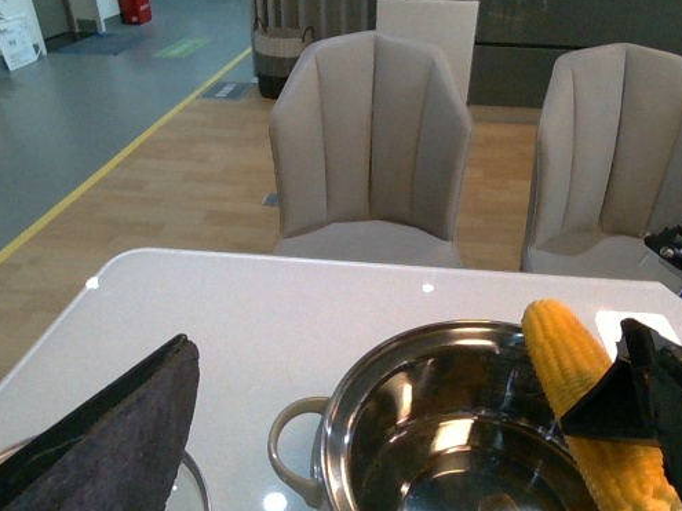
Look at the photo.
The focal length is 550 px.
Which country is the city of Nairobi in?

Kenya

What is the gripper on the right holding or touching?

A yellow ear of corn

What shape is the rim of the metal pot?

Round

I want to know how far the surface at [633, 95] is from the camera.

Estimated at 1.27 metres.

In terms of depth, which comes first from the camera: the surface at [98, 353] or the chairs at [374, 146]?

That's the surface at [98, 353].

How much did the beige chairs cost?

The photo can't tell us that

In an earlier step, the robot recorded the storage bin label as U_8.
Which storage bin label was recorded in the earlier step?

U_8

